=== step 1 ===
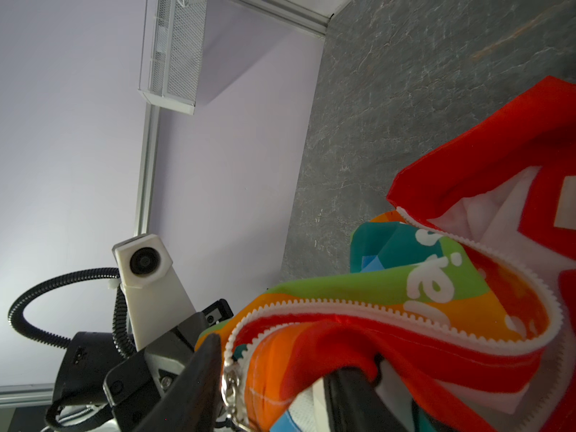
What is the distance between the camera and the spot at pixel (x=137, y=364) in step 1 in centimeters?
16.5 centimeters

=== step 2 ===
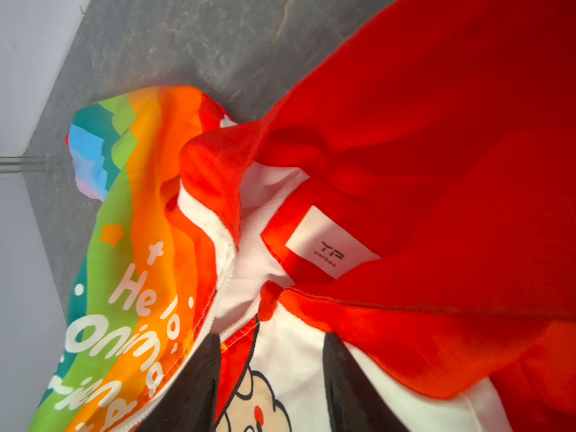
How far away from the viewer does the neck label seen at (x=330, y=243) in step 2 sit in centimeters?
13.9 centimeters

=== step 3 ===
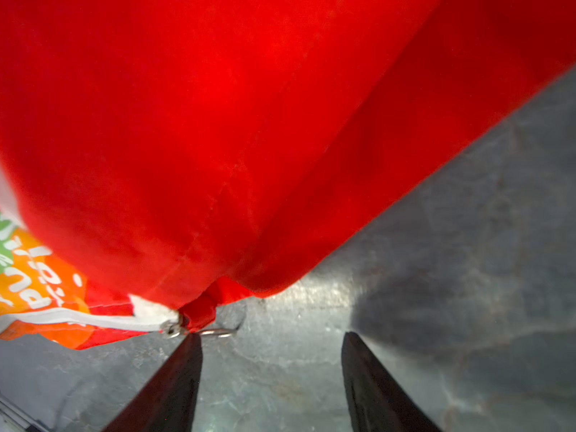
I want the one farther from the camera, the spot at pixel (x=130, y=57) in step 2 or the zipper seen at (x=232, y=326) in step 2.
The spot at pixel (x=130, y=57) in step 2

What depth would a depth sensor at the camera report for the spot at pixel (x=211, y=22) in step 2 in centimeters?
18.7 centimeters

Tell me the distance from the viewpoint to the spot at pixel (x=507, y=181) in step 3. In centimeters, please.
7.4 centimeters

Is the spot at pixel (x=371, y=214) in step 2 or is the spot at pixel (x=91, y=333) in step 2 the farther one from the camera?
The spot at pixel (x=91, y=333) in step 2

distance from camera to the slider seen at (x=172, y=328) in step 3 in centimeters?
11.3 centimeters

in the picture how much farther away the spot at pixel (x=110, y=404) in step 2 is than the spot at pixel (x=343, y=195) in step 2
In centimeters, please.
5.0 centimeters

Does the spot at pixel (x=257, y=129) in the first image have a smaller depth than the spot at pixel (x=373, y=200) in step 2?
No

